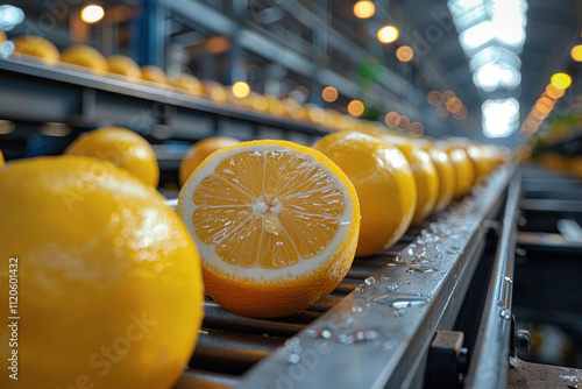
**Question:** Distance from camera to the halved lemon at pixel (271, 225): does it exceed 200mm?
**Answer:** Yes.

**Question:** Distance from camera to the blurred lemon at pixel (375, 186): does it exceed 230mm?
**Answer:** Yes.

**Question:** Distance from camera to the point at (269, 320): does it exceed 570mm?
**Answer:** No.

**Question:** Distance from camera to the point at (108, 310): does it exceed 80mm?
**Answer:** Yes.

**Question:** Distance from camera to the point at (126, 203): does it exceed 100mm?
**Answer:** Yes.

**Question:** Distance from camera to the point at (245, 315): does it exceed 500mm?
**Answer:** No.

